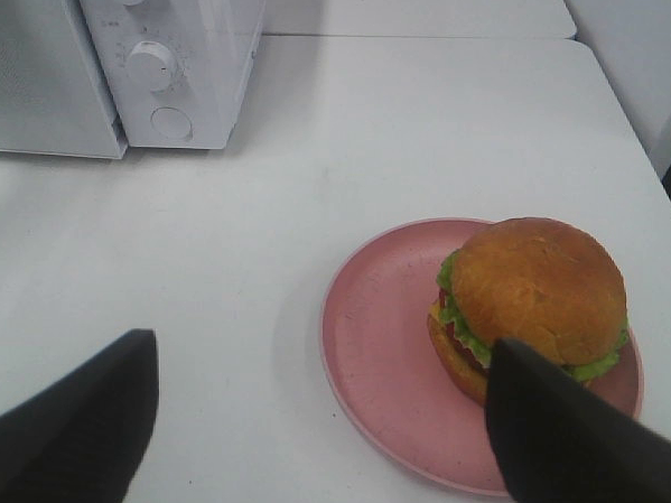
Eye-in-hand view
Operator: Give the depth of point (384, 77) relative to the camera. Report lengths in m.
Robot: 0.620 m, roughly.
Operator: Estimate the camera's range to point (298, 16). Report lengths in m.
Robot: 0.721 m from the camera.
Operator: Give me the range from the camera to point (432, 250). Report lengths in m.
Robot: I'd say 0.424 m.
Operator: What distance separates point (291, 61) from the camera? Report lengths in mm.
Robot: It's about 653 mm away.
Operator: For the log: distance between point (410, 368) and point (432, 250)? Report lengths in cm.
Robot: approx 9.6 cm
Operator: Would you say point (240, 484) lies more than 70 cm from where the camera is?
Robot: No
